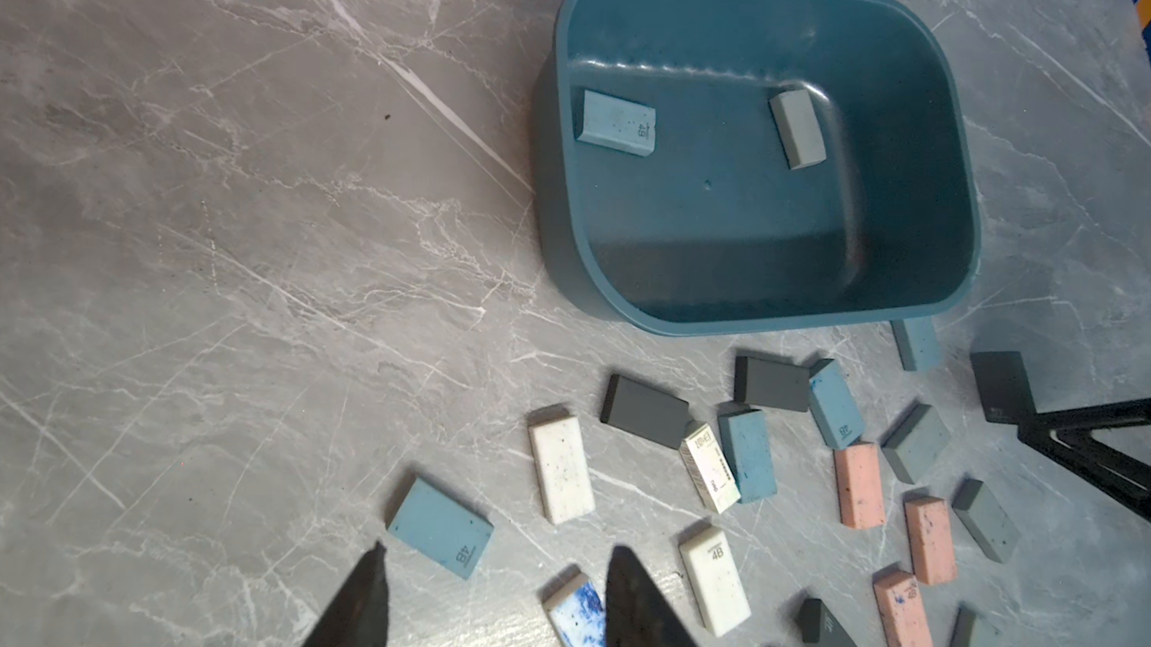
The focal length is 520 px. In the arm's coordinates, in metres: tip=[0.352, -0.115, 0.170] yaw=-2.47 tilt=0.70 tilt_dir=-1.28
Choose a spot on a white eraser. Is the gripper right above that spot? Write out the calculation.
White eraser: pixel (704, 549)
Spot straight below the gripper: (403, 460)
Error right in the picture ≈ 0.156 m
Error up in the picture ≈ -0.048 m
Picture right, in the arm's axes = (cos(yaw), sin(yaw)) = (cos(-2.47), sin(-2.47)) = (-0.783, -0.622)
Picture up, in the arm's axes = (-sin(yaw), cos(yaw)) = (0.622, -0.783)
Move = error right * picture right + error up * picture up = 0.156 * (-0.783, -0.622) + (-0.048) * (0.622, -0.783) = (-0.152, -0.059) m
Goal = tip + move = (0.352, -0.115) + (-0.152, -0.059) = (0.200, -0.174) m
Length of the move = sqrt((-0.152)^2 + (-0.059)^2) = 0.163 m
Lined up (within 0.02 m)? 0.163 >= 0.02, so no
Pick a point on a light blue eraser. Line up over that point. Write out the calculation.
Light blue eraser: pixel (832, 405)
Spot straight below the gripper: (403, 460)
Error right in the picture ≈ 0.250 m
Error up in the picture ≈ 0.019 m
Picture right, in the arm's axes = (cos(yaw), sin(yaw)) = (cos(-2.47), sin(-2.47)) = (-0.783, -0.622)
Picture up, in the arm's axes = (-sin(yaw), cos(yaw)) = (0.622, -0.783)
Move = error right * picture right + error up * picture up = 0.250 * (-0.783, -0.622) + 0.019 * (0.622, -0.783) = (-0.184, -0.170) m
Goal = tip + move = (0.352, -0.115) + (-0.184, -0.170) = (0.168, -0.285) m
Length of the move = sqrt((-0.184)^2 + (-0.170)^2) = 0.251 m
Lined up before moving (within 0.02 m)? 0.251 >= 0.02, so no
